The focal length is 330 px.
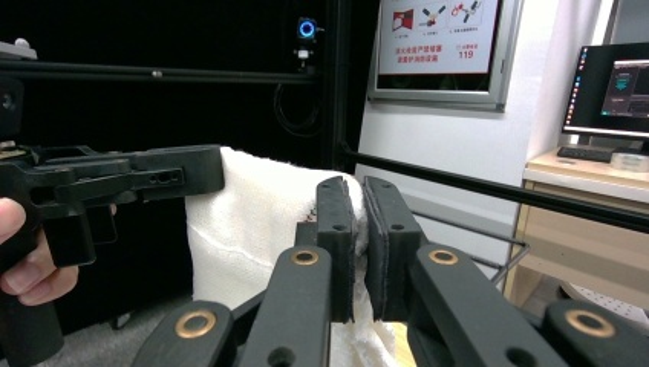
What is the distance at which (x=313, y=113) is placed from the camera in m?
1.51

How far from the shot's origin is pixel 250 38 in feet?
4.10

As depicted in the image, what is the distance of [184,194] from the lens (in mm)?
172

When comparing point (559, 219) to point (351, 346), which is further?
point (559, 219)

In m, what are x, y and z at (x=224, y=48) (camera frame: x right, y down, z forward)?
(-0.358, -0.487, 1.192)

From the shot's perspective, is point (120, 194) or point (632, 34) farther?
point (632, 34)

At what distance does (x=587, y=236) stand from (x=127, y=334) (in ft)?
5.85

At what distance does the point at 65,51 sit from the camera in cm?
89.2

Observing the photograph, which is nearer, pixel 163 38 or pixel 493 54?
pixel 163 38

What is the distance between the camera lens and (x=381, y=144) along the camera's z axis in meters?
1.63

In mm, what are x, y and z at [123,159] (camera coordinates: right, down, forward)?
(-97, -11, 160)

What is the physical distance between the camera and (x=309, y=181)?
5.87 inches

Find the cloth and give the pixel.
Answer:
(253,222)

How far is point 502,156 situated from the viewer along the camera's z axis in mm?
1246

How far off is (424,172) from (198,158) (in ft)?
3.57

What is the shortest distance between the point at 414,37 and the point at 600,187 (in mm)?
873

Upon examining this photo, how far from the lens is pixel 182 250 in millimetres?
1463

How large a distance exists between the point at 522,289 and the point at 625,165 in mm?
676
